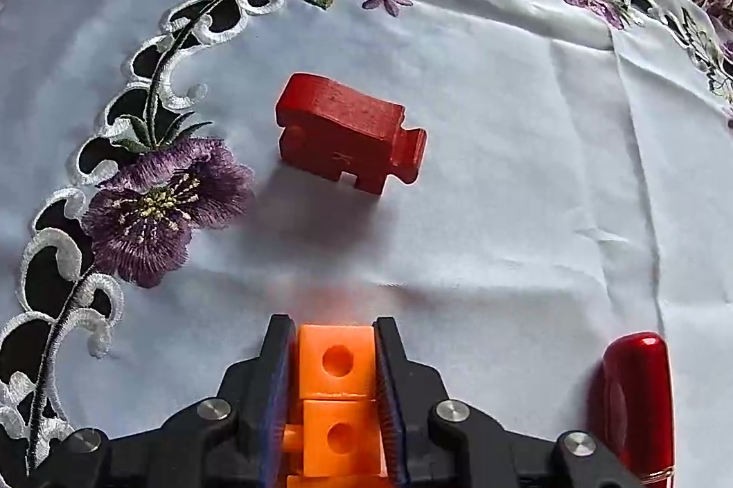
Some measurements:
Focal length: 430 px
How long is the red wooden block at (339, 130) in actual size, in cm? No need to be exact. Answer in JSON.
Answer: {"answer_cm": 5}
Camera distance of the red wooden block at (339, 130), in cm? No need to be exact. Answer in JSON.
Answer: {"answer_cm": 12}
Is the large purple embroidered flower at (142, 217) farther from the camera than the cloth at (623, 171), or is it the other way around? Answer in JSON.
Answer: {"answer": "cloth"}
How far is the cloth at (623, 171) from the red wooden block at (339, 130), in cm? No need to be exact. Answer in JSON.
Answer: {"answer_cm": 14}
